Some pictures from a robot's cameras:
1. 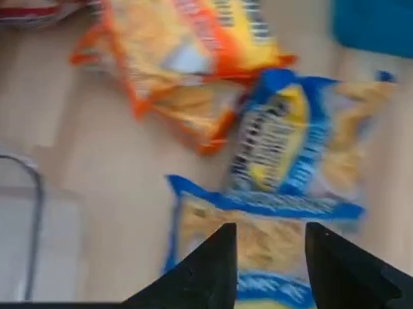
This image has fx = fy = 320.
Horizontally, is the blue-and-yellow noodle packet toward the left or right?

right

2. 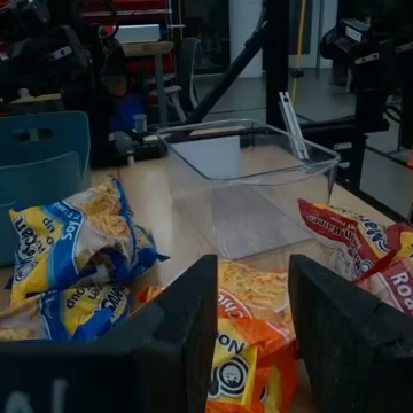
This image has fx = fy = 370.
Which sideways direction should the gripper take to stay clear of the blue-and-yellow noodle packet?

right

